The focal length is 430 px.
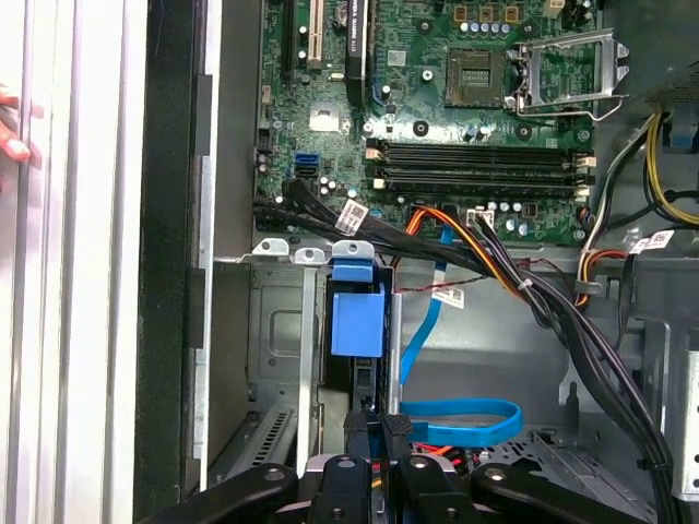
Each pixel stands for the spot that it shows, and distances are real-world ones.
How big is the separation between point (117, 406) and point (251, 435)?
0.422 ft

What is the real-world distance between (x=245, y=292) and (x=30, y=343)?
19.3cm

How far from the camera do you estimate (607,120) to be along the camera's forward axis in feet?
1.062

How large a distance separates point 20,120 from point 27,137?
1.5 cm

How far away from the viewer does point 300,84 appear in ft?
1.056

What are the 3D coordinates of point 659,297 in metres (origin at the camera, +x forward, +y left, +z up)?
(0.239, -0.174, -0.016)

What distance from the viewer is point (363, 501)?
0.088 metres

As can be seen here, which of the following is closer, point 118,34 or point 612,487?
point 612,487

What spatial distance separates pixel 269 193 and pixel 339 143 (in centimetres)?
6.4

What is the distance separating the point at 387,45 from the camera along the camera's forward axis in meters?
0.320

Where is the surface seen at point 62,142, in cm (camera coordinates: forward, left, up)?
(35.0, 23.3, 10.3)

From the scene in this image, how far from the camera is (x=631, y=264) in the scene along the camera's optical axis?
0.825ft

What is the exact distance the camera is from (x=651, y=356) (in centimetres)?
30.8

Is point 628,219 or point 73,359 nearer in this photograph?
point 628,219

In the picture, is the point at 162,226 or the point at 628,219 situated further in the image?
the point at 628,219

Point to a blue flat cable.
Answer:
[470,437]

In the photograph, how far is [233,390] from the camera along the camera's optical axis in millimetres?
284

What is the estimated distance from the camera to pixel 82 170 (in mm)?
350
